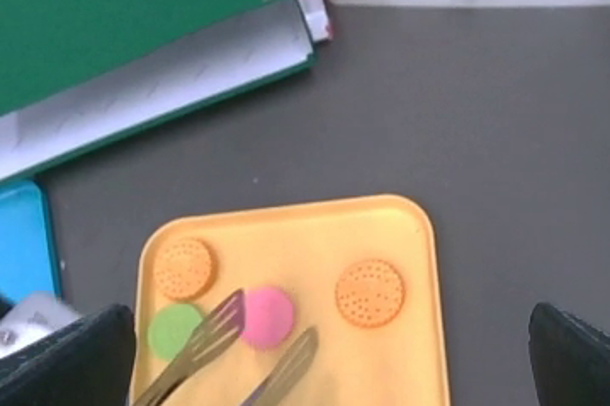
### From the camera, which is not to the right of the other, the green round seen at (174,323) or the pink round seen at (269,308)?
the green round

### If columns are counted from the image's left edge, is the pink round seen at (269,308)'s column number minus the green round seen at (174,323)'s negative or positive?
positive

